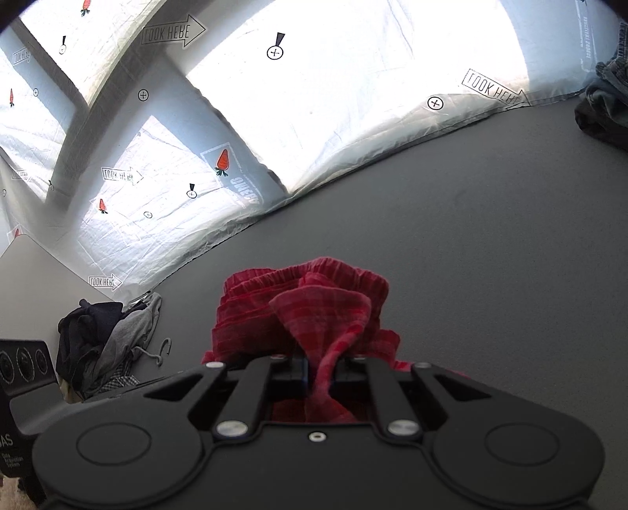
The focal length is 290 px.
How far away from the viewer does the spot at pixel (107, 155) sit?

about 0.567 m

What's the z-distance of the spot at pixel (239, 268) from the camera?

about 0.595 m

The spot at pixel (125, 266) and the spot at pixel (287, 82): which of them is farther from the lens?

the spot at pixel (125, 266)

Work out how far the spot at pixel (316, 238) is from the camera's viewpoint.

about 0.493 m

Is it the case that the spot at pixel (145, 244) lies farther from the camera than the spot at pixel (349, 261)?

yes

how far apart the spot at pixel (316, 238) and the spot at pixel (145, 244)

about 0.664 m

